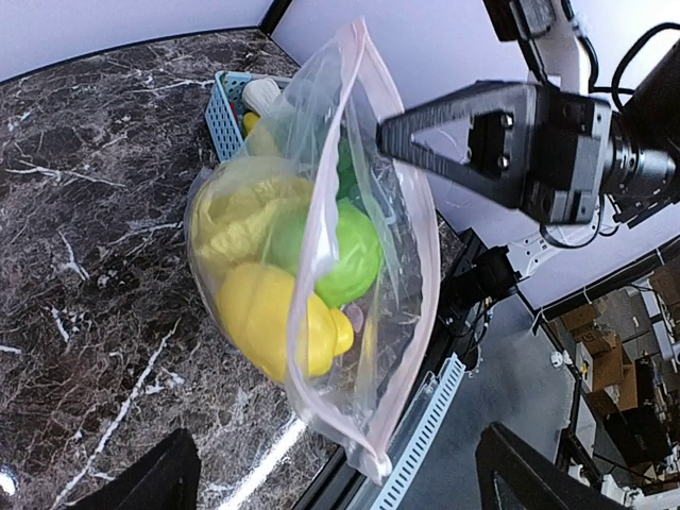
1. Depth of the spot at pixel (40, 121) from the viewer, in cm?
36.9 centimetres
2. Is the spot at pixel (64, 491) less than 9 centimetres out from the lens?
no
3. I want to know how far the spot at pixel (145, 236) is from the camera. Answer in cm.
39.9 centimetres
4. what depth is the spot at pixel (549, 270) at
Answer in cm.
75.5 centimetres
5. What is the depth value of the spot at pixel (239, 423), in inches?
14.2 inches
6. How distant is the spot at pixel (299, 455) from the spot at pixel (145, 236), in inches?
12.4 inches
